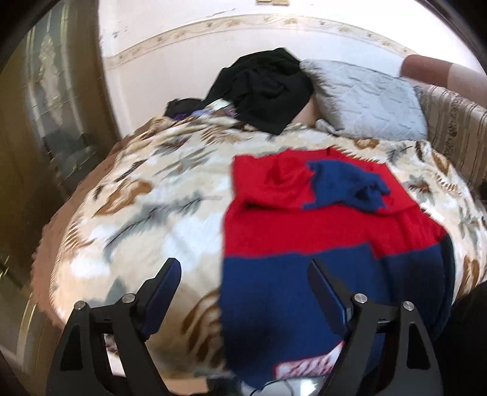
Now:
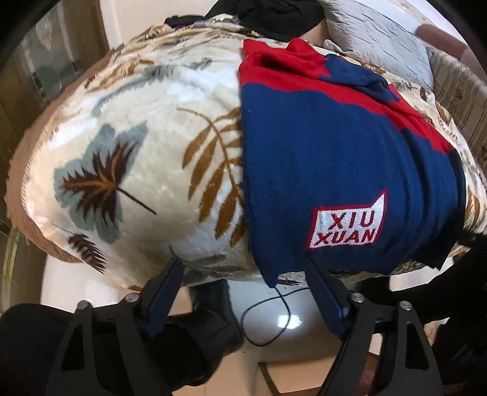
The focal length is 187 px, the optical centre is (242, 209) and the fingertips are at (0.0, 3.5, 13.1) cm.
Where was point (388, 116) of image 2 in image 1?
[370, 243]
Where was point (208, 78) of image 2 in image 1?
[196, 237]
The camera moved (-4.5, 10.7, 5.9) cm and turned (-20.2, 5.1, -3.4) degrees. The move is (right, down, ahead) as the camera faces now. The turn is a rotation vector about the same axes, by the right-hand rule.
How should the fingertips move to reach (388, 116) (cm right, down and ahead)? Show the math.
In image 1: (370, 243)
Lens distortion: too large to triangulate
Depth ~ 17.6 cm
Right of the camera ~ 20.2 cm
Down from the camera ~ -13.0 cm
Offset = (right, down, depth) - fingertips = (20.2, -13.0, 17.6) - (0.0, 3.5, 13.1) = (20.2, -16.5, 4.5) cm
Would closing now pinch that exact spot? no
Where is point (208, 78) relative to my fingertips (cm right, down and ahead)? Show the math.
In image 1: (196, 237)
Lens distortion: too large to triangulate
Depth ~ 18.8 cm
Right of the camera ~ -4.3 cm
Down from the camera ~ -16.4 cm
Offset = (right, down, depth) - fingertips = (-4.3, -16.4, 18.8) - (0.0, 3.5, 13.1) = (-4.3, -19.9, 5.7) cm
Would closing now pinch that exact spot? no
